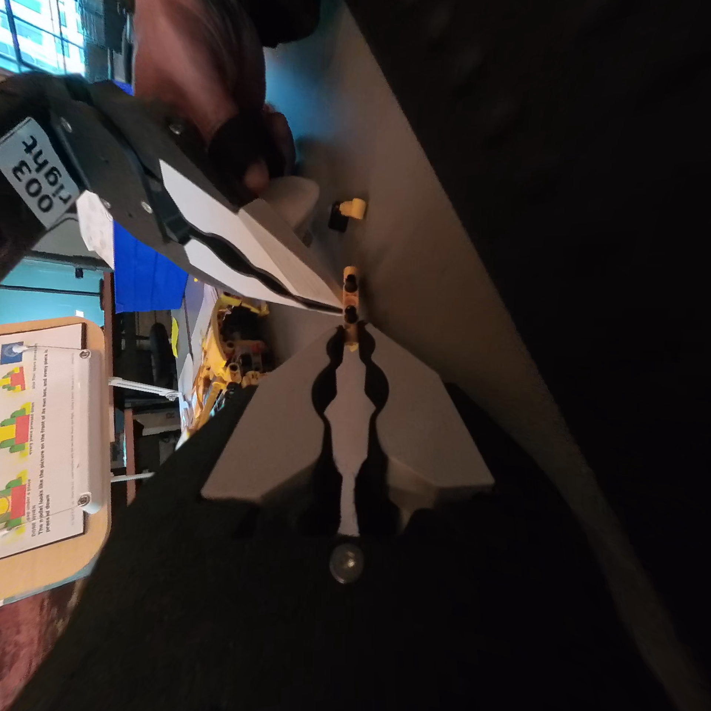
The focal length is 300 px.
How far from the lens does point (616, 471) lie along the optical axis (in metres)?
0.068

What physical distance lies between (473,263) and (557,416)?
0.058m

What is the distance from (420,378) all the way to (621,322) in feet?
0.170

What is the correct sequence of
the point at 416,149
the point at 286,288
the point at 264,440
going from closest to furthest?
the point at 264,440, the point at 416,149, the point at 286,288

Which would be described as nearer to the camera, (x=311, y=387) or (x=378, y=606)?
(x=378, y=606)

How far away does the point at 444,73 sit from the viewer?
0.310 feet

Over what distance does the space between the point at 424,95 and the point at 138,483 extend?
1893 mm

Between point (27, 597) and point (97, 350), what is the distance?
293 mm

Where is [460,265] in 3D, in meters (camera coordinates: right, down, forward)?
(0.040, -0.034, 0.113)

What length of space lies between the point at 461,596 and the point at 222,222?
15.5 cm

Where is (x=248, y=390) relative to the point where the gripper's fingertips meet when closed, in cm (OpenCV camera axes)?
(-3.3, 2.5, -6.0)

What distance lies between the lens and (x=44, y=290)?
299.4cm

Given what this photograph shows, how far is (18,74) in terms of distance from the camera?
138 mm

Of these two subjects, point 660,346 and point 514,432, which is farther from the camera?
point 514,432

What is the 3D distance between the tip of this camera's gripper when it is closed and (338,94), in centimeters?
13.5

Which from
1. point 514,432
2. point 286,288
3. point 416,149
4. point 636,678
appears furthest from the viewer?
point 286,288

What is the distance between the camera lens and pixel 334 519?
179 mm

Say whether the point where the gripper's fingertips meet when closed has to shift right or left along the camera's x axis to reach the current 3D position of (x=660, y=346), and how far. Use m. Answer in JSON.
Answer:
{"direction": "right", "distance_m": 0.060}

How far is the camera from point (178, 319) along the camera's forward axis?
62.6 cm

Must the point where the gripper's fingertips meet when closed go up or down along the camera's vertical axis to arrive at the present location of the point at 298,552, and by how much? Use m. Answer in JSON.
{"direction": "down", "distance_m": 0.048}

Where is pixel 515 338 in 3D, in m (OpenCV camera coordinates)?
(0.052, -0.006, 0.098)

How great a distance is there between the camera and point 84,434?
37.4 cm

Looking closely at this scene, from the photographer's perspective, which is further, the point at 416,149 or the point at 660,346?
the point at 416,149

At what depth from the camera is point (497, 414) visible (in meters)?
0.104

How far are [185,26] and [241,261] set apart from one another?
108mm

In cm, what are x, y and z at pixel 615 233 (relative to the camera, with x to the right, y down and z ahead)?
(5.5, -2.6, 6.3)

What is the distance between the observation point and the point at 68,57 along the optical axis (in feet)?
13.379
